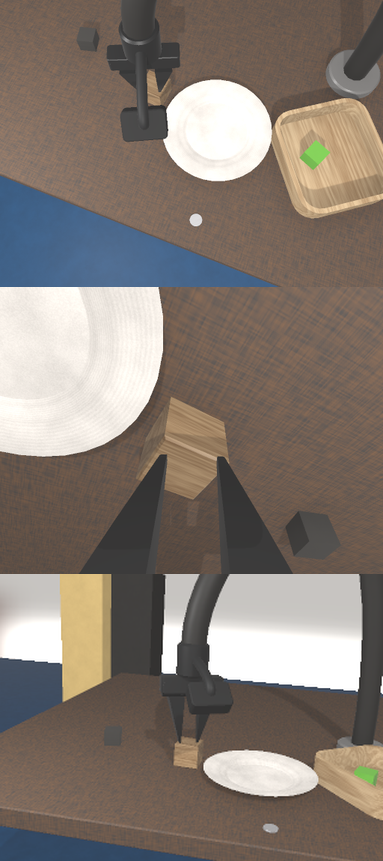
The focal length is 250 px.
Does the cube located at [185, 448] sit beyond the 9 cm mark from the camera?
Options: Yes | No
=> Yes
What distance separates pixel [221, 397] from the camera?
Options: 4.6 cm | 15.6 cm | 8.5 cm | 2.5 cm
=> 15.6 cm
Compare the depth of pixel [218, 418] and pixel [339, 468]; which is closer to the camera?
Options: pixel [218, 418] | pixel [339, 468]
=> pixel [218, 418]
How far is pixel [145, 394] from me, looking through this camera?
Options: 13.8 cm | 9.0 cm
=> 13.8 cm
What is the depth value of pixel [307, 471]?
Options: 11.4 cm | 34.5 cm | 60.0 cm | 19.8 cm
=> 19.8 cm
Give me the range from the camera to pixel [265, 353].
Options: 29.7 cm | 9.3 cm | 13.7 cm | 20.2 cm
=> 13.7 cm
